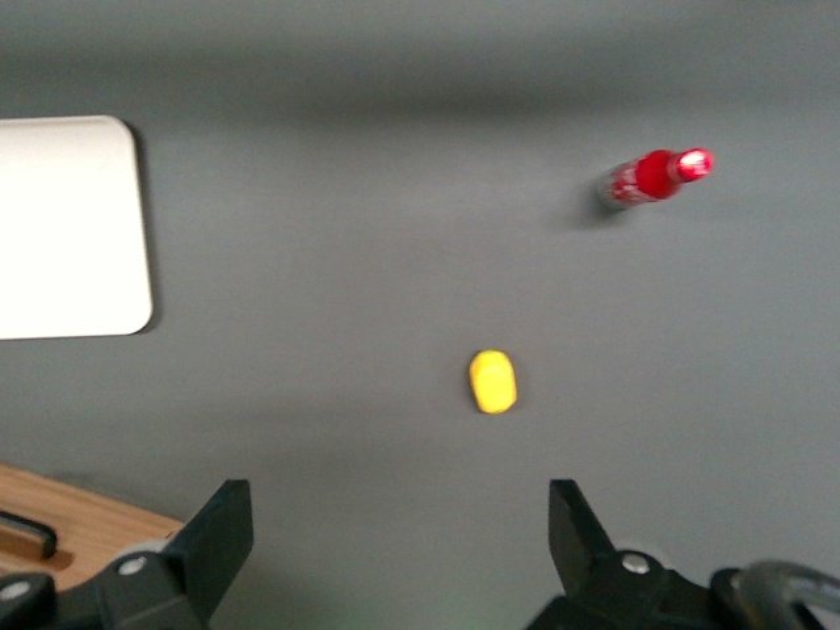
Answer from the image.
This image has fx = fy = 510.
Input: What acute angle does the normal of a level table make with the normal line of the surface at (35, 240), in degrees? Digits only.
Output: 0
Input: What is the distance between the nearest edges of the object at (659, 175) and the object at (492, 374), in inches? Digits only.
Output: 8.3
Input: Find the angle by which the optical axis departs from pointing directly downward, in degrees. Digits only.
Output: 7
